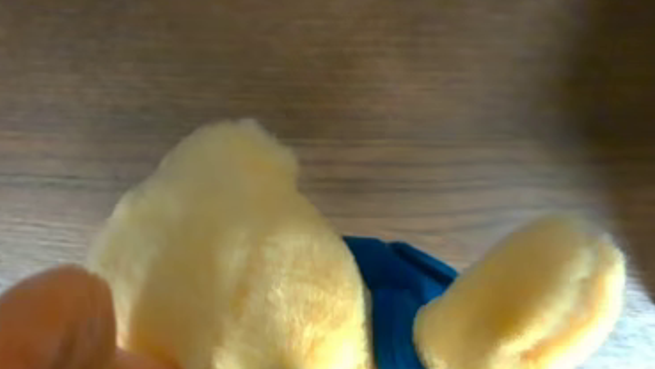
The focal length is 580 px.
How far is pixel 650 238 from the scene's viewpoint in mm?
219

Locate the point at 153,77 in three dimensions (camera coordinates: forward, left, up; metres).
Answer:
(0.203, 0.062, 0.038)

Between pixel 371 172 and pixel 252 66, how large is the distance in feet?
0.187

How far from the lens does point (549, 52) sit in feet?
0.653

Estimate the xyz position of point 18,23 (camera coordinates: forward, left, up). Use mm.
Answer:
(197, 109, 57)

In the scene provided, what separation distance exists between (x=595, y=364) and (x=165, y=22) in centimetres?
21.2

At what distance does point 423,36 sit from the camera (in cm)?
19.8

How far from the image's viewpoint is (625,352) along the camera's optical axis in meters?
0.235

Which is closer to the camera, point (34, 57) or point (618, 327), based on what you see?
point (34, 57)

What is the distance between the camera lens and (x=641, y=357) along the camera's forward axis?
235 millimetres

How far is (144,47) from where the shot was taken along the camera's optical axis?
200mm

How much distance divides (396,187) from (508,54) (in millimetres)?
59

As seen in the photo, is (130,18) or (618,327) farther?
(618,327)

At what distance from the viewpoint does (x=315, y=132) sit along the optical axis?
208 millimetres

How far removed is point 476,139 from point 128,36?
0.417ft

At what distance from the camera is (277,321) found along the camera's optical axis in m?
0.105

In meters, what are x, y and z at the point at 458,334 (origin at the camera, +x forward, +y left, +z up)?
(0.124, -0.028, -0.032)

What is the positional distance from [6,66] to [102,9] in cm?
4.3

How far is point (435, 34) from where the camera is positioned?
0.648 feet

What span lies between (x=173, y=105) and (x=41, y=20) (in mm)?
54
